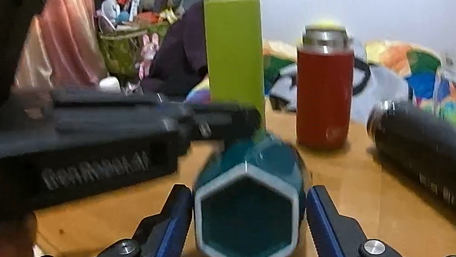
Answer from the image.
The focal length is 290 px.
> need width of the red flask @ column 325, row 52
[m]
0.058 m.
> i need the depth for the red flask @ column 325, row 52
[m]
0.261 m.
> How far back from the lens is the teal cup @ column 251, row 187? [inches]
4.2 in.
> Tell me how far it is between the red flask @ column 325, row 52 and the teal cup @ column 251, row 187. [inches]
7.6 in.
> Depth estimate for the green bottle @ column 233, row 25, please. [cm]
27.9 cm.
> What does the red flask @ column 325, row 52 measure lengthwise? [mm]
124 mm.
